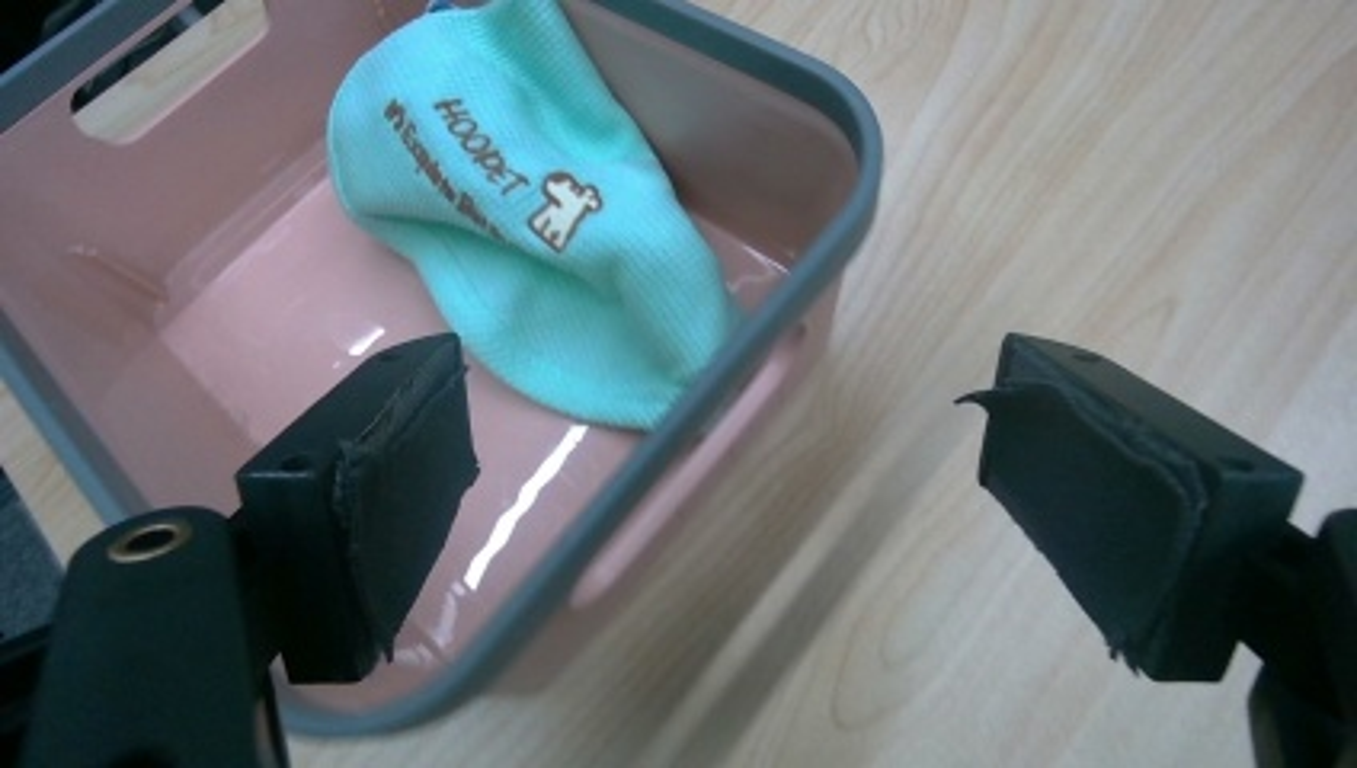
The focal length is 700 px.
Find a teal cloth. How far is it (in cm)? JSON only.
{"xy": [497, 171], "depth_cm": 21.9}
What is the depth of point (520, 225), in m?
0.216
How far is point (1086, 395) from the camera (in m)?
0.082
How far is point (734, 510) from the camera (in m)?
0.224
